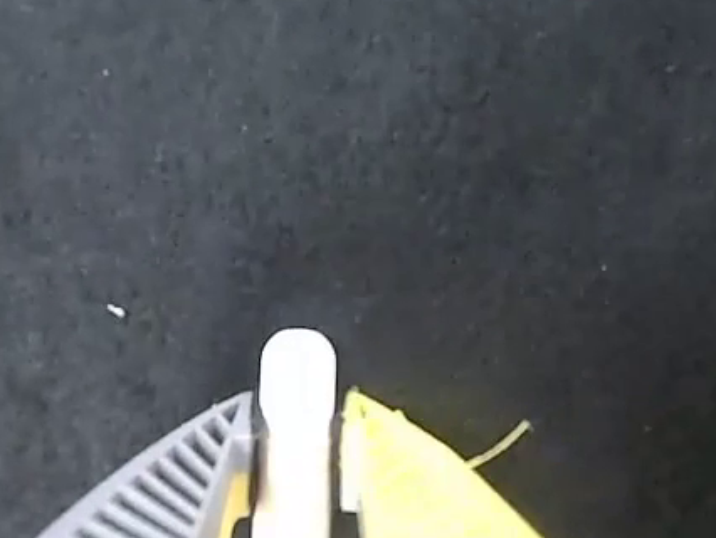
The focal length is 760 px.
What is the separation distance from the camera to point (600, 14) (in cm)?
14.6

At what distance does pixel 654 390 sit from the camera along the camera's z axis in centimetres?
14.6

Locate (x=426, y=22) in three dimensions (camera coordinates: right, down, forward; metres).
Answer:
(0.013, -0.046, 0.143)

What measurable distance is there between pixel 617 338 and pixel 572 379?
0.011 meters

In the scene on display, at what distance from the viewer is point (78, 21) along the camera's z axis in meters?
0.142

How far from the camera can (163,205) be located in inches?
5.56

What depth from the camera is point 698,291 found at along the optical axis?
147 mm

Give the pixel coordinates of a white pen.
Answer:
[294, 506]

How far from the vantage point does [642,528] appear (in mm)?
146

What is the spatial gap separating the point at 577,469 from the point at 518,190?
2.12 inches

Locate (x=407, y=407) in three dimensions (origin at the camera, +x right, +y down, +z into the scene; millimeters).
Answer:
(9, 26, 144)

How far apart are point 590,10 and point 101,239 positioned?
10.2 centimetres

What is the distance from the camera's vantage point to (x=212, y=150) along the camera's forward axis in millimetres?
141

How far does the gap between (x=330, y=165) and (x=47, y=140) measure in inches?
2.10

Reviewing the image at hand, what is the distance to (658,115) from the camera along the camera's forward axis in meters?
0.146
